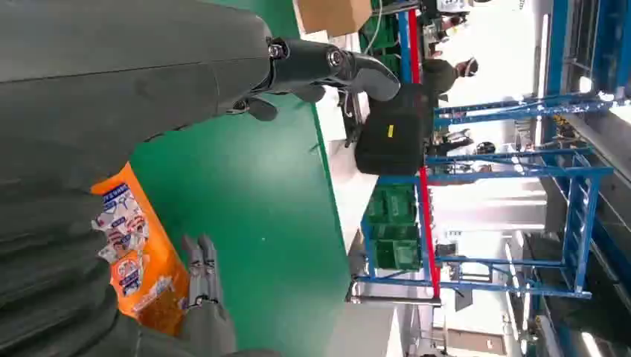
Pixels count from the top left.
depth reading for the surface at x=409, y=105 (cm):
158
